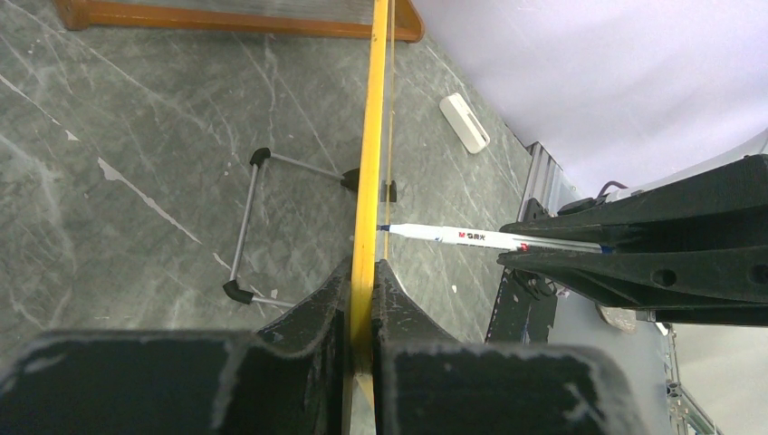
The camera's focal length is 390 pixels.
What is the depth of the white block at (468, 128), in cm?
63.4
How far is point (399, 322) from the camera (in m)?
0.088
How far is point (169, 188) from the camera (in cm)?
32.9
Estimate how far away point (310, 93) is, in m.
0.474
